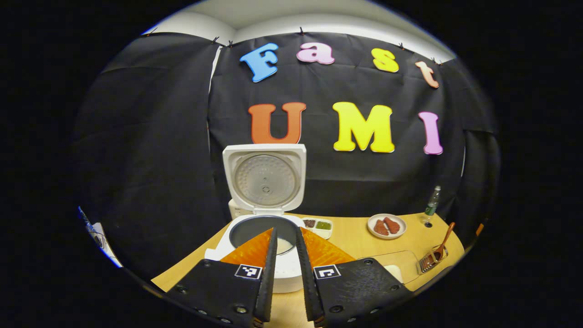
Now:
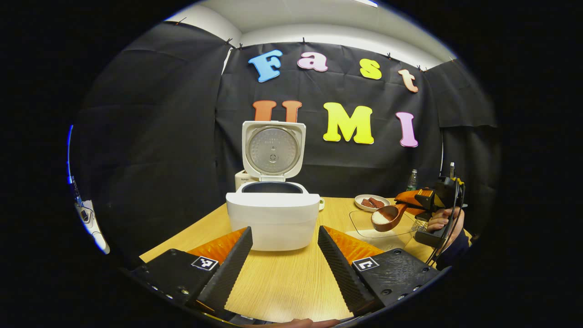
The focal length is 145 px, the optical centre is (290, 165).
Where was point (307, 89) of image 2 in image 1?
[312, 87]
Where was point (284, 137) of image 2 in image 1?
[278, 166]
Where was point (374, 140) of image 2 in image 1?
[394, 148]
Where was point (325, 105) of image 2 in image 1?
[335, 106]
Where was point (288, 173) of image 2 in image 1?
[287, 206]
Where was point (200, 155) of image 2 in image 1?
[196, 172]
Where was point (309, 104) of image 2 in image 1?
[315, 106]
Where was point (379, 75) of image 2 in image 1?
[395, 68]
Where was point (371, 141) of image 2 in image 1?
[392, 149]
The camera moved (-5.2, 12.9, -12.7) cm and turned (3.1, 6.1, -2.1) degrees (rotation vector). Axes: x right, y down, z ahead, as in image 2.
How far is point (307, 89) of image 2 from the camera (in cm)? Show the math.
In image 1: (312, 87)
Lens distortion: too large to triangulate
Estimated depth ≈ 80.9 cm
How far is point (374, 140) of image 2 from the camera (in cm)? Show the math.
In image 1: (394, 148)
Lens distortion: too large to triangulate
Estimated depth ≈ 78.4 cm
